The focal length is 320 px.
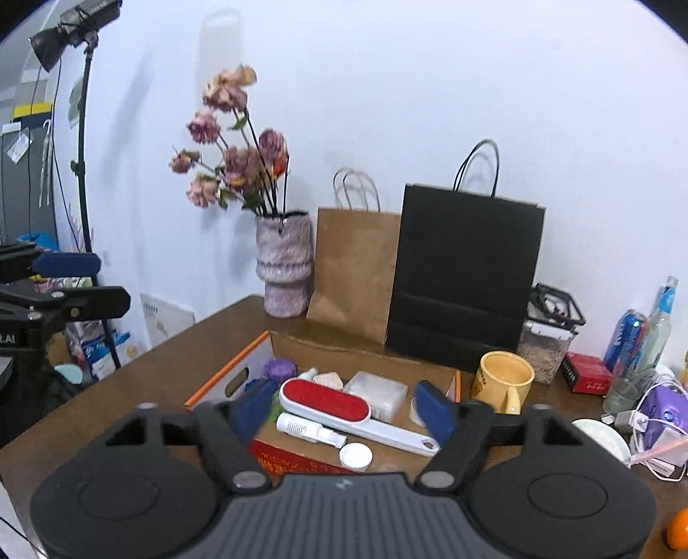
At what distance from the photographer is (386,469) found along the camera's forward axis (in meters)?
0.371

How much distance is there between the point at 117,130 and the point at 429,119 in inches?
52.90

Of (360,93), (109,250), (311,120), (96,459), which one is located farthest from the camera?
(109,250)

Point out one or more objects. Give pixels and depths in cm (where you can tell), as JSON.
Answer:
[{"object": "white round cap", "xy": [354, 457], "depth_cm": 37.6}, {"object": "red box", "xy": [587, 372], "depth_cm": 49.3}, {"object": "lidded container", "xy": [550, 339], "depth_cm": 49.7}, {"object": "yellow mug", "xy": [503, 380]}, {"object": "open cardboard box", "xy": [342, 354], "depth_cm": 52.1}, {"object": "white spray bottle", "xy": [308, 428], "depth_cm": 40.5}]

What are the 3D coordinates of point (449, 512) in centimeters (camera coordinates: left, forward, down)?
(-1.8, 4.5, 3.5)

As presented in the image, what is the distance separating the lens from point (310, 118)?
0.647m

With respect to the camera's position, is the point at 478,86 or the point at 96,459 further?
the point at 478,86

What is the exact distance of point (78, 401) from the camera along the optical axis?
16.23 inches

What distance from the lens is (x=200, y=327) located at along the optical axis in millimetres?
697

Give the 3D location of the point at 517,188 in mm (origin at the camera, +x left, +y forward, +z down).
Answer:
(-330, 521, -235)

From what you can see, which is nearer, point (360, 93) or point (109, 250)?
point (360, 93)

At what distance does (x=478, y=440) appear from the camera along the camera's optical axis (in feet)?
0.228

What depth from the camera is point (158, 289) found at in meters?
1.186

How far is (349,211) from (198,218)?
1.842ft

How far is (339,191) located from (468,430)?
2.241ft

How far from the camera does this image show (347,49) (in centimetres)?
54.0

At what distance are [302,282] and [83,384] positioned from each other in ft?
4.019

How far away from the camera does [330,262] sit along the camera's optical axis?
0.707m
